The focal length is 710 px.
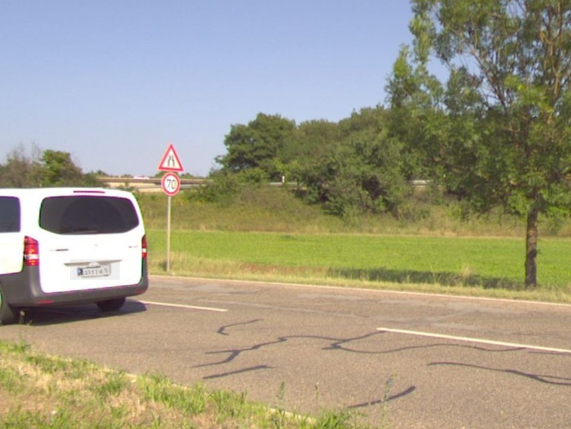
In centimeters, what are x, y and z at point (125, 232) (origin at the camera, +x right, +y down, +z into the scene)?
(-201, 23, 954)

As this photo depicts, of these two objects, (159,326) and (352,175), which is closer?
(159,326)

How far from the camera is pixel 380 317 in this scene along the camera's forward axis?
32.3 ft

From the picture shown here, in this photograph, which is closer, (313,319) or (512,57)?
(313,319)

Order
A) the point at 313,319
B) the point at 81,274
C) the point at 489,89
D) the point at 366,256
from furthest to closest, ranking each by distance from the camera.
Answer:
the point at 366,256, the point at 489,89, the point at 313,319, the point at 81,274

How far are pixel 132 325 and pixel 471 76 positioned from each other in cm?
778

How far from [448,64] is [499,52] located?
115 centimetres

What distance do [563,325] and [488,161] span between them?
524cm

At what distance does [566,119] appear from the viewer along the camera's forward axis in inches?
493

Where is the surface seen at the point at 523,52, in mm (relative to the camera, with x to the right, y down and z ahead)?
(5410, -3606, 15479)

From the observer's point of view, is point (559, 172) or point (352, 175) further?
point (352, 175)

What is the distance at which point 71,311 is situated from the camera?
916 centimetres

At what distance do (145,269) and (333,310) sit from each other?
2754 mm

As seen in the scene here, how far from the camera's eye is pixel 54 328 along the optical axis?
10.0 metres

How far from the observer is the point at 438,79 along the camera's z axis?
47.3ft

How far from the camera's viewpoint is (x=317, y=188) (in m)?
62.7

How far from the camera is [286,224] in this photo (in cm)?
5846

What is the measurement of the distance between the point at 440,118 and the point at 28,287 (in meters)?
7.84

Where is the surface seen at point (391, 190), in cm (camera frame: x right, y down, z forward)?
(892, -195, 5916)

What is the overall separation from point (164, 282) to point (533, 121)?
800 centimetres

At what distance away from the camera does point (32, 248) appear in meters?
9.56

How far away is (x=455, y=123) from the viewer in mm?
14569

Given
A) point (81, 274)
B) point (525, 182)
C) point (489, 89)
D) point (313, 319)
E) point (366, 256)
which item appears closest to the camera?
point (81, 274)
